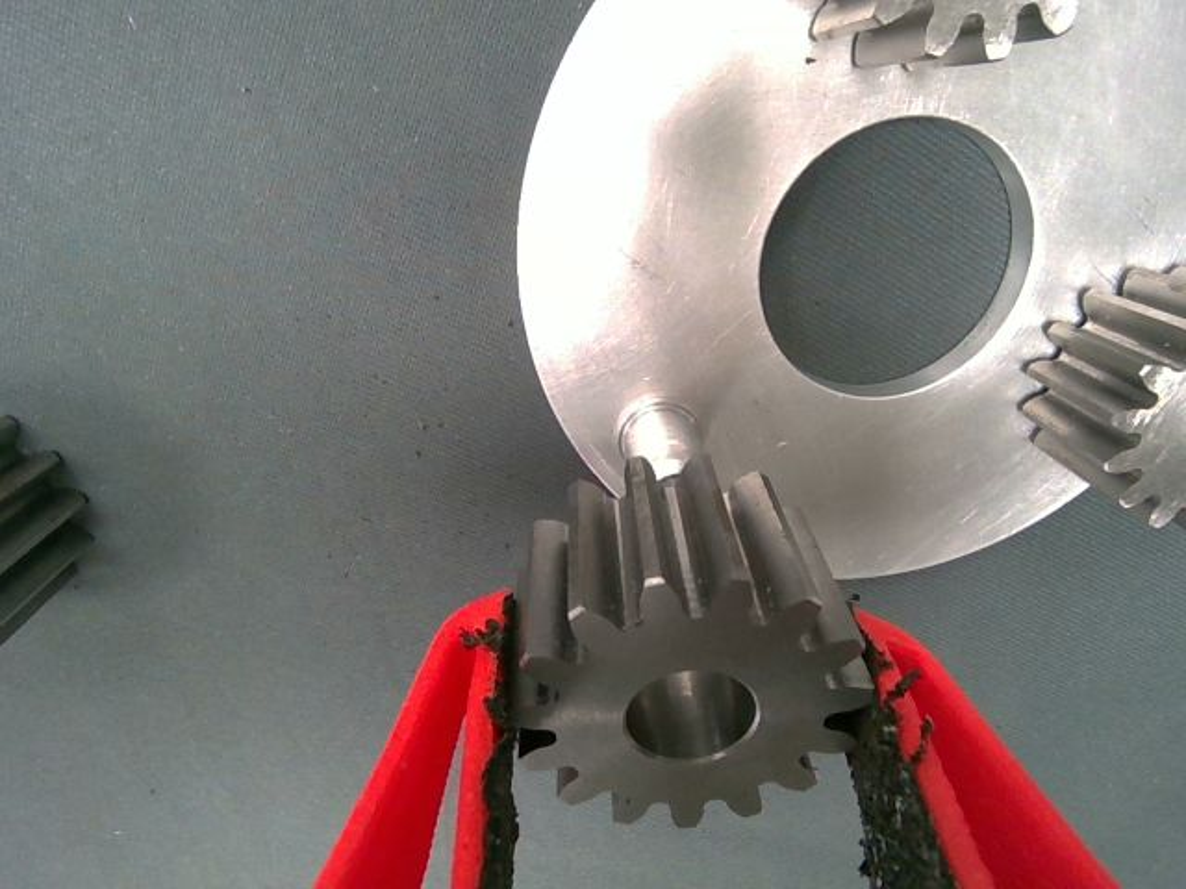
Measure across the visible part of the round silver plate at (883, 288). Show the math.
Real size ≈ 10.6 cm
Opposite edges: (521, 288), (1081, 288)
Size in the image = 1081 − 521 = 560 px
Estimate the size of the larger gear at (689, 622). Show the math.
Real size ≈ 4.3 cm
Opposite edges: (681, 472), (700, 816)
Size in the image = √((700 − 681)² + (816 − 472)²) = 345 px
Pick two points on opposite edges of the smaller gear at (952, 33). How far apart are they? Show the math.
Real size ≈ 3.4 cm
Opposite edges: (812, 33), (1060, 33)
Size in the image = 1060 − 812 = 248 px
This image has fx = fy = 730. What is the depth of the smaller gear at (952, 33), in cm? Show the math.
Distance from the camera = focal length × real size ÷ size in the image = 730 × 3.4 ÷ 248 = 10.0 cm
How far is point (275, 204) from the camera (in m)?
0.129
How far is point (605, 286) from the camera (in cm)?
13.2
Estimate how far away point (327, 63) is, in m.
0.120
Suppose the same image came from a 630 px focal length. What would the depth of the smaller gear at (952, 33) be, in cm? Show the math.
Distance from the camera = focal length × real size ÷ size in the image = 630 × 3.4 ÷ 248 = 8.6 cm
